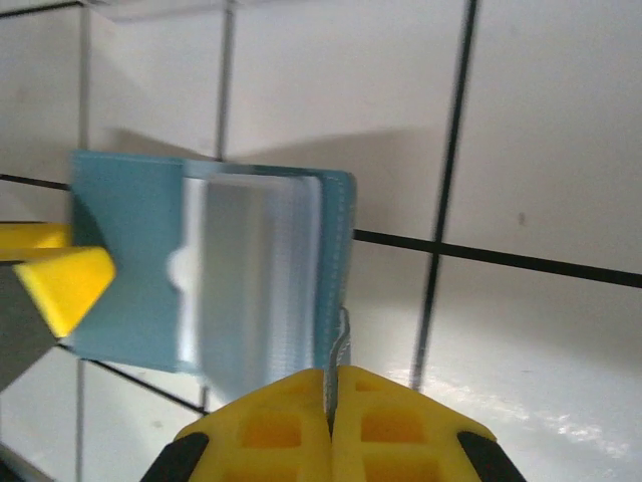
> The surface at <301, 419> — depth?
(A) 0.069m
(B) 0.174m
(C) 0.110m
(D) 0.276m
A
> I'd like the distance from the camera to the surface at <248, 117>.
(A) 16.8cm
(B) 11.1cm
A
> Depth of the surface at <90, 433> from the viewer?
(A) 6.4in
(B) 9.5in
B
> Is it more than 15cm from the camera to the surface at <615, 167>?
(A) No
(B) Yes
A
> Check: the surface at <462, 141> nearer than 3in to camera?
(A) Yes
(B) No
B
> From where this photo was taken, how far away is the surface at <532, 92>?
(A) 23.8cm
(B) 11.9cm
B
